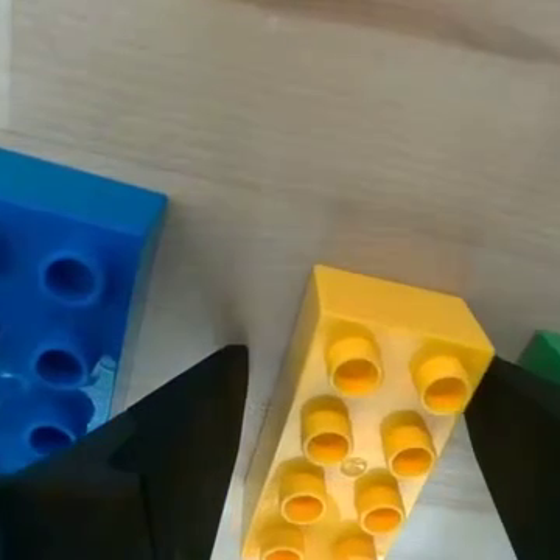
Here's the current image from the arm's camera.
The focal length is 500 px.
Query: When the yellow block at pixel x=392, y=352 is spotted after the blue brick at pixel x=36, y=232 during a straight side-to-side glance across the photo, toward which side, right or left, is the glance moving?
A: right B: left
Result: A
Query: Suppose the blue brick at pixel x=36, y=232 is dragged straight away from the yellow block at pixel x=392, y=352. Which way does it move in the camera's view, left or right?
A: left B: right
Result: A
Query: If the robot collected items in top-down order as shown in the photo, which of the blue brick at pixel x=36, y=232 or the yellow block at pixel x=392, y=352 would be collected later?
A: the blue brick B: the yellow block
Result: B
